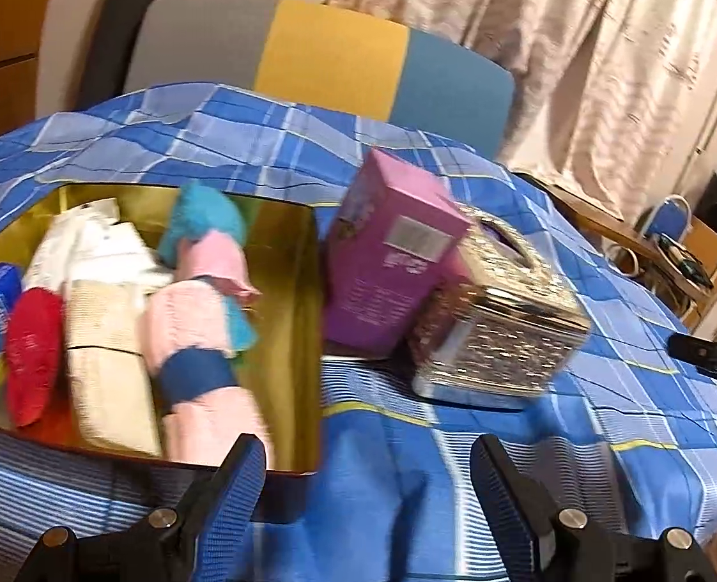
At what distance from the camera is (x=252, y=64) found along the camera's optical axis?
2.962 feet

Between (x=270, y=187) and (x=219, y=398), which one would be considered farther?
(x=270, y=187)

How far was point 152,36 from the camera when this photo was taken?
0.81 m

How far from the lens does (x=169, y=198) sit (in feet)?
1.13

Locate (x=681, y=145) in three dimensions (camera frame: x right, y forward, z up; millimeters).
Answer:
(1717, 1484, 854)

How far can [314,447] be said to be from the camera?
0.529 ft

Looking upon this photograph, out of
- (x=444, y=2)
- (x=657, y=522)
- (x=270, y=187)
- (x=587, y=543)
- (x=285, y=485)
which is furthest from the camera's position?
(x=444, y=2)

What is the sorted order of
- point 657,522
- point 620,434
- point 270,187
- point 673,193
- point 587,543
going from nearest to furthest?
point 587,543, point 657,522, point 620,434, point 270,187, point 673,193

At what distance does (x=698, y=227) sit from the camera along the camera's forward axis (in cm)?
166.5

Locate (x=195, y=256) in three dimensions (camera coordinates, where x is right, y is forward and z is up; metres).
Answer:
(-0.113, 0.256, 0.026)

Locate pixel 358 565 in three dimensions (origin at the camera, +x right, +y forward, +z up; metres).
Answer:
(-0.001, 0.163, -0.137)

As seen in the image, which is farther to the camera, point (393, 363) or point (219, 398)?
point (393, 363)

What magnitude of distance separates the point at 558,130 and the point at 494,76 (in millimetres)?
372

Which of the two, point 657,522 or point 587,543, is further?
point 657,522

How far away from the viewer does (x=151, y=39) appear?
81.8 cm

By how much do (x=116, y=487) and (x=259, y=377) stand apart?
118 millimetres

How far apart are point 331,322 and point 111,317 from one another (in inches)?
5.55

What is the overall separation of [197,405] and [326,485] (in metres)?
0.08

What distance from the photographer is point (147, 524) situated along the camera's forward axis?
0.07 metres

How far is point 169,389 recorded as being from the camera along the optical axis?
0.19 m

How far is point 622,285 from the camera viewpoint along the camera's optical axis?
0.70 m

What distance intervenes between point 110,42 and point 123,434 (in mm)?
1238

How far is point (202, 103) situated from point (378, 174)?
0.62 meters
